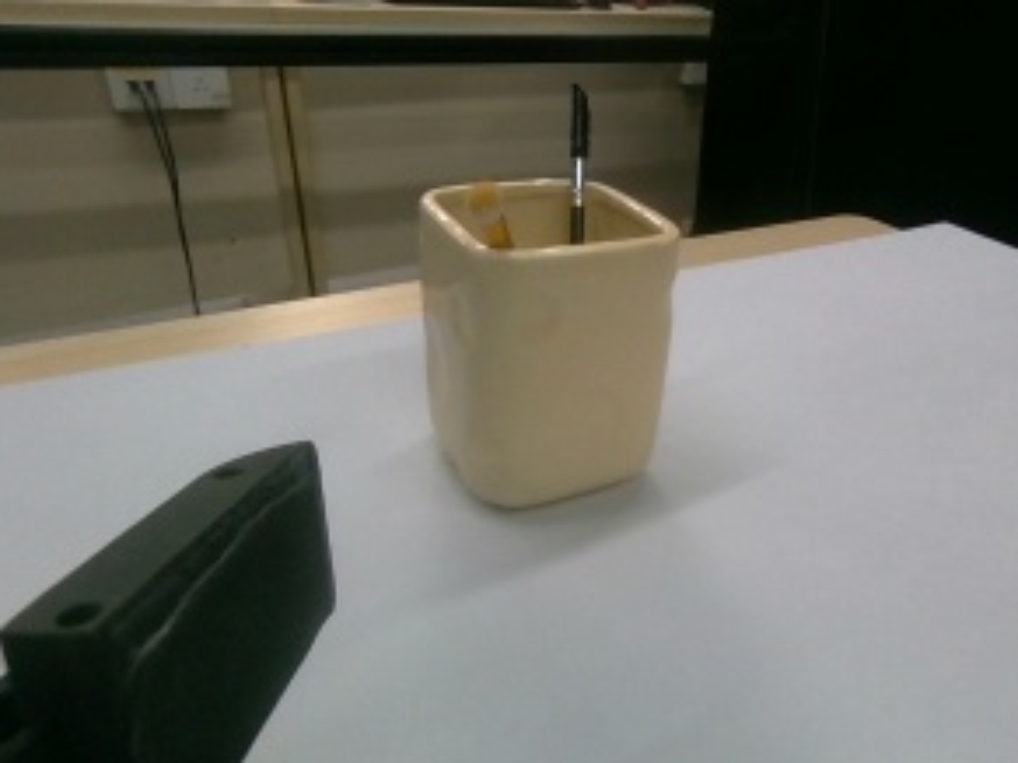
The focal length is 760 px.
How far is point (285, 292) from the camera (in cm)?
146.4
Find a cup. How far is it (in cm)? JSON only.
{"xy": [543, 309], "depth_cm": 25.5}
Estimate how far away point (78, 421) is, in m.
0.337
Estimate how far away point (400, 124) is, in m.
1.447
